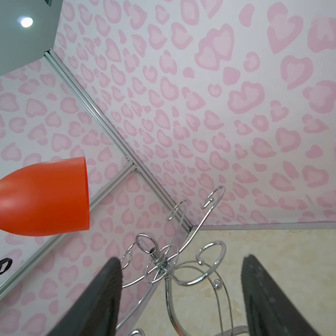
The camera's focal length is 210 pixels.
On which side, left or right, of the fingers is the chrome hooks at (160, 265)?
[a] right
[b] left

b

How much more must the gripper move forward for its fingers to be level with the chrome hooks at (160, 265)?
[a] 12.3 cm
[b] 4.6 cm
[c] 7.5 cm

a

